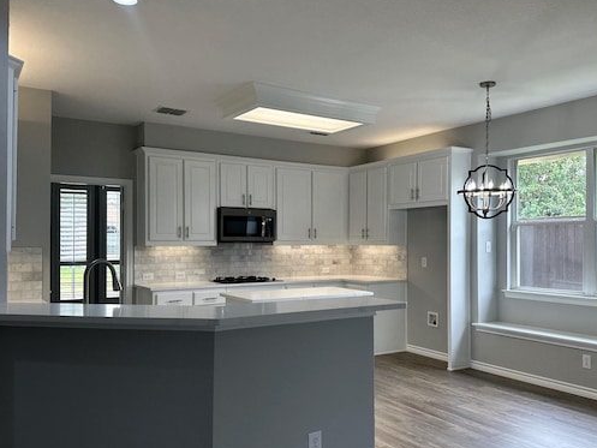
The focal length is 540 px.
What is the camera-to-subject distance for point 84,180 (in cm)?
569

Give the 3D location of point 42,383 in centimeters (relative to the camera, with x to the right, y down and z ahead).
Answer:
(-120, 75, 256)

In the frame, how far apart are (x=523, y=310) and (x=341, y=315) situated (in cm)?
365

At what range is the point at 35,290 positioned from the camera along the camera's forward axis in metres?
4.31

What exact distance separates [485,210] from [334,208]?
8.56ft

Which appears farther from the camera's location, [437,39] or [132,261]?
[132,261]

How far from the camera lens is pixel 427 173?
236 inches

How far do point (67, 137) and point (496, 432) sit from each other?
4829mm

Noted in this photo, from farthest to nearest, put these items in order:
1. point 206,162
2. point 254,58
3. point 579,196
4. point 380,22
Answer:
point 206,162, point 579,196, point 254,58, point 380,22

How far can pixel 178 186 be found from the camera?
588 cm

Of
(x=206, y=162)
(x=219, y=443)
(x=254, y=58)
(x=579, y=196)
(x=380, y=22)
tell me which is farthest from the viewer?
(x=206, y=162)

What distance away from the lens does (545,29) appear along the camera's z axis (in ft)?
10.5

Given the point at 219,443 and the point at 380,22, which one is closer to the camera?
the point at 219,443

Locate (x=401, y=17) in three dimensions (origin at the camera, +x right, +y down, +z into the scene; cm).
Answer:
(59, -117, 304)

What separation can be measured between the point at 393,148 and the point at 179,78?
3449mm

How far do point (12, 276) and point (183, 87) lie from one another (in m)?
1.99

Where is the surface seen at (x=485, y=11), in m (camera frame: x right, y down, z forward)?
(1.03, -1.17, 2.95)

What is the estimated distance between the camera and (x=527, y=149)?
538 cm

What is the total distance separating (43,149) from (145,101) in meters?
1.01

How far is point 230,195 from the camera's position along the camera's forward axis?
6198 mm

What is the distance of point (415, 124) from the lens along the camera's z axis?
5.89 meters

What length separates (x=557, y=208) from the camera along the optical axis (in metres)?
5.29
